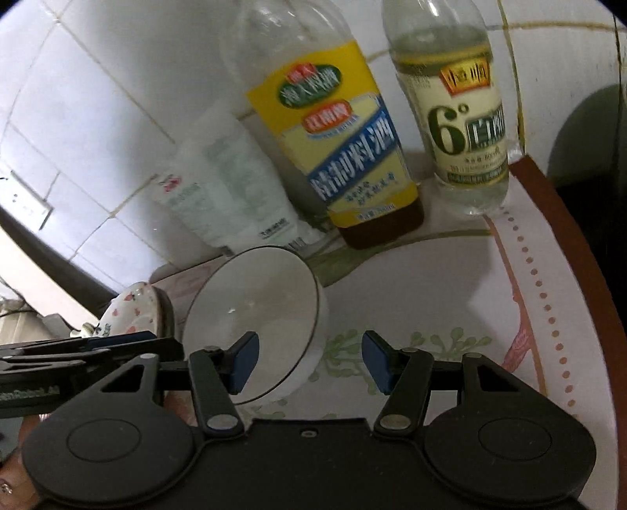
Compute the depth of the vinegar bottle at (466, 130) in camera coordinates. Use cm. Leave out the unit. 14.6
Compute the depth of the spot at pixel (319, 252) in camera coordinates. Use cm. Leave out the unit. 26.6
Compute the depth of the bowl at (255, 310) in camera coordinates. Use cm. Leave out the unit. 22.8
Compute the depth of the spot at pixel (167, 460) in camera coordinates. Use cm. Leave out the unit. 4.2
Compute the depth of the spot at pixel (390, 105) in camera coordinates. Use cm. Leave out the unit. 19.5
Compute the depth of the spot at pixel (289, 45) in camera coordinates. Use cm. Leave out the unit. 12.2
